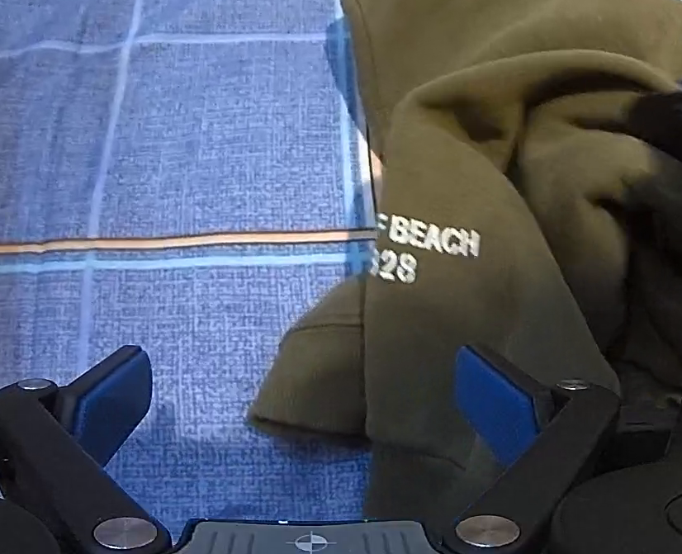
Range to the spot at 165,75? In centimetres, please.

37.4 centimetres

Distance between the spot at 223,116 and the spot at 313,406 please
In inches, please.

7.6 inches

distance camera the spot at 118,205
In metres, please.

0.337 metres

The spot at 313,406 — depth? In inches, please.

10.5 inches

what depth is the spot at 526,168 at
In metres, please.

0.261 metres

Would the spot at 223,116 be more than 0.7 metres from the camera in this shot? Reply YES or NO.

NO

